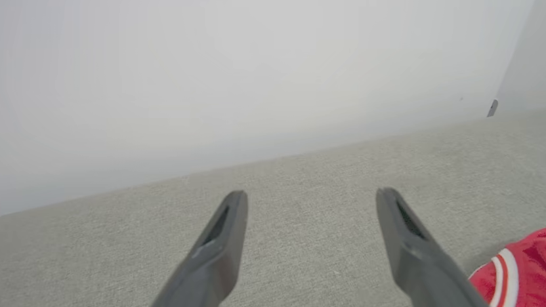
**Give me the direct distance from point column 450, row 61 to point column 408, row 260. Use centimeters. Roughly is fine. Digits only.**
64

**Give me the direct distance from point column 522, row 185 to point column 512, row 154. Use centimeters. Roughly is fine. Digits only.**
8

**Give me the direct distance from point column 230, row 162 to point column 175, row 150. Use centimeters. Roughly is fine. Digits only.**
9

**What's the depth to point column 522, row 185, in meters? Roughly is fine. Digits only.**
0.35

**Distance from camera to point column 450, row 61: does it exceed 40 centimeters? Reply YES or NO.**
YES.

